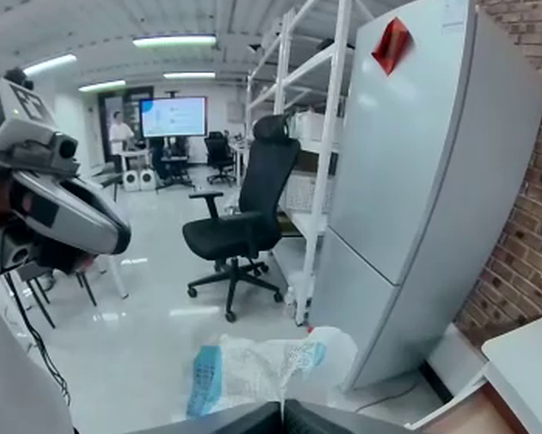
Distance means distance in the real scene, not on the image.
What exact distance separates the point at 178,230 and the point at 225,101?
5.062 meters

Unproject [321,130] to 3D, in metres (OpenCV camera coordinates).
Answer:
(0.285, -0.507, 1.378)

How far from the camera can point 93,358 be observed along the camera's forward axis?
104.0 cm

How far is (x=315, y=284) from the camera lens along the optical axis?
4.386ft

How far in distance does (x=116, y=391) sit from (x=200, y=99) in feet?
16.432

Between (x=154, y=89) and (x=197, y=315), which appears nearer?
(x=197, y=315)

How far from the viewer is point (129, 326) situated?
4.353ft

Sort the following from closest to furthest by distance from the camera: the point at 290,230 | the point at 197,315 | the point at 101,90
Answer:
the point at 197,315 → the point at 290,230 → the point at 101,90

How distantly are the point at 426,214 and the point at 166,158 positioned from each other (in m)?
5.388

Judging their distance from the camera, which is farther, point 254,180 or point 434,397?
point 254,180

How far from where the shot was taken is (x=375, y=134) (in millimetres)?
834

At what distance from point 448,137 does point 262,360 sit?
702mm

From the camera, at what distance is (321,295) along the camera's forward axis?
4.112ft

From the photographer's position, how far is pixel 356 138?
0.949 metres

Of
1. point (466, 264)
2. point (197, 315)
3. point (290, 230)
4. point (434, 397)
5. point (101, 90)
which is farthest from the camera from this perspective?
point (101, 90)

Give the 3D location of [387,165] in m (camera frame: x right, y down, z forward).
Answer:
(0.391, -0.190, 0.769)

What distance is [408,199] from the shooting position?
67.7 cm

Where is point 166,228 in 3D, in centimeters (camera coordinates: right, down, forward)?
(-133.0, 10.7, 291.2)

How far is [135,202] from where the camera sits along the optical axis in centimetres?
396.5

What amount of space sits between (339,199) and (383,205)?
30.4 centimetres

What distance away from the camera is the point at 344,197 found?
1.044 meters

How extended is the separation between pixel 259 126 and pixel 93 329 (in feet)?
5.900

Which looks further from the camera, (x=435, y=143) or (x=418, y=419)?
(x=418, y=419)
